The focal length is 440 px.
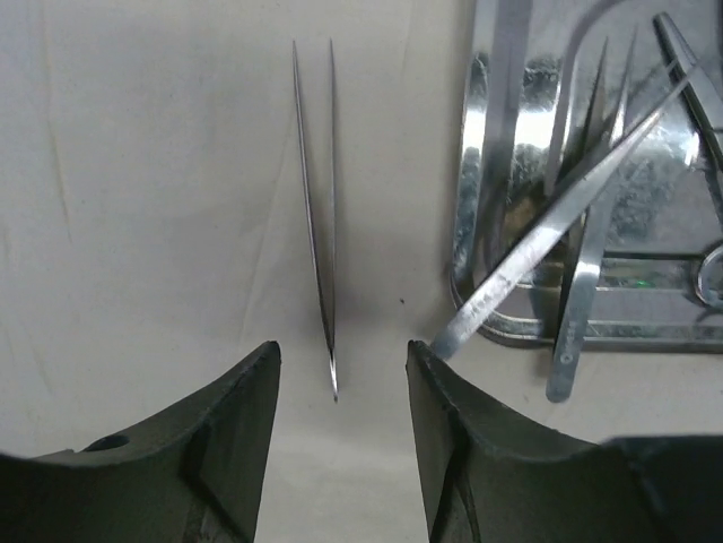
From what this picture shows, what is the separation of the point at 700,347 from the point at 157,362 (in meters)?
0.226

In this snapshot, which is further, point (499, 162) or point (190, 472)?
point (499, 162)

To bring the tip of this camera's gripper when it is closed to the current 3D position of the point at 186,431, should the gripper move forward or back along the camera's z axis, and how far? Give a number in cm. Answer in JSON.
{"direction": "back", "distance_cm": 7.1}

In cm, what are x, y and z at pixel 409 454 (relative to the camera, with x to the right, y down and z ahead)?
(1.8, 8.1, 19.9)

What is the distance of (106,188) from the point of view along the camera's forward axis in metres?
0.162

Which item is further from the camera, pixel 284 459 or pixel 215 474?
pixel 284 459

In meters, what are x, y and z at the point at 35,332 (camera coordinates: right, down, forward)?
(-0.138, 0.024, 0.180)

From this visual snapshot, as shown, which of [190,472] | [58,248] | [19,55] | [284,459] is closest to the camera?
[190,472]

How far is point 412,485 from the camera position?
0.205m

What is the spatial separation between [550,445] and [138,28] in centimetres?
17.0

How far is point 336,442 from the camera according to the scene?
0.197 m

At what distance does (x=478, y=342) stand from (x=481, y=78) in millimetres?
100

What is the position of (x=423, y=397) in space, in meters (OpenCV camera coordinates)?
(0.014, 0.031, 0.113)

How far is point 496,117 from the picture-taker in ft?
0.504

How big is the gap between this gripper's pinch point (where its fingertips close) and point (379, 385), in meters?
0.047

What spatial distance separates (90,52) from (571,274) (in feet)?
0.606

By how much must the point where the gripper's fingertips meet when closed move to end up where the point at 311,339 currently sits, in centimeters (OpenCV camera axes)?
(-1.6, 0.2, 3.3)

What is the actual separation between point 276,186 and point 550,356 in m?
0.130

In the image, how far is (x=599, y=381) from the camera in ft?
0.615

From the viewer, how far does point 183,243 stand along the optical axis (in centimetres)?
16.9

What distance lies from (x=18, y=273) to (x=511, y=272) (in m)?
0.190

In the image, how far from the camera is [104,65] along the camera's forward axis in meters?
0.149

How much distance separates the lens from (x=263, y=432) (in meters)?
0.119

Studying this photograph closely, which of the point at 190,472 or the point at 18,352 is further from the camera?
the point at 18,352

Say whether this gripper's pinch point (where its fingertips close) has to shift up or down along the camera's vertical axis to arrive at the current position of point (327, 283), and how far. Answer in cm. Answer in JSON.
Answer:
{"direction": "up", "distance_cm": 2.1}

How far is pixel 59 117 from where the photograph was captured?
0.507ft

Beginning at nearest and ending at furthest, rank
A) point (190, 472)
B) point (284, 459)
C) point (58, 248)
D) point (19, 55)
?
point (190, 472)
point (19, 55)
point (58, 248)
point (284, 459)
